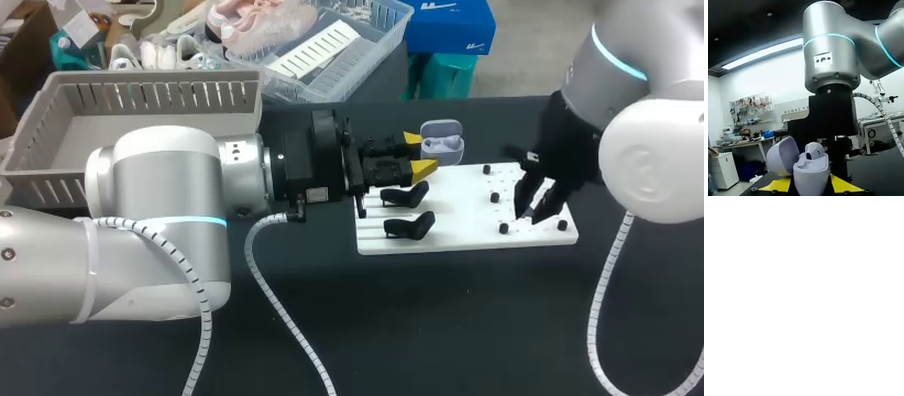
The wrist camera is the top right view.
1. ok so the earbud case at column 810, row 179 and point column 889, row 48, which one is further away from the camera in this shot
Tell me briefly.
Point column 889, row 48, by depth.
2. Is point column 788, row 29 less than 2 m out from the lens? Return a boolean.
False
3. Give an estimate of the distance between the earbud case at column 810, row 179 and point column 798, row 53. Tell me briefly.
Roughly 3.46 m in a straight line.
